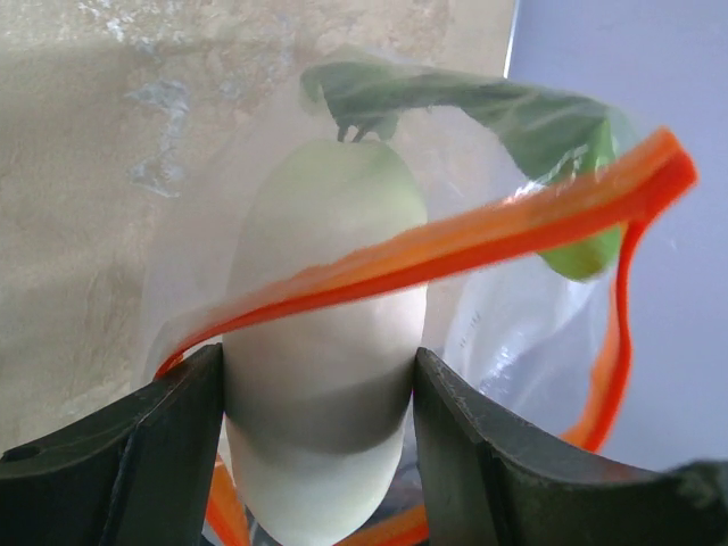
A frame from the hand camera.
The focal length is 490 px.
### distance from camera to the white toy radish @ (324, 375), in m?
0.121m

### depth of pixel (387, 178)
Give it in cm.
12.7cm

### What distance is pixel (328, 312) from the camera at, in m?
0.118m

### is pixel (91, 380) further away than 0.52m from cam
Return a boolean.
False

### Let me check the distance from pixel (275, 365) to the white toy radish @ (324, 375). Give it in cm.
1.3cm

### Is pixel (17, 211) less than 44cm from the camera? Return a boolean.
True

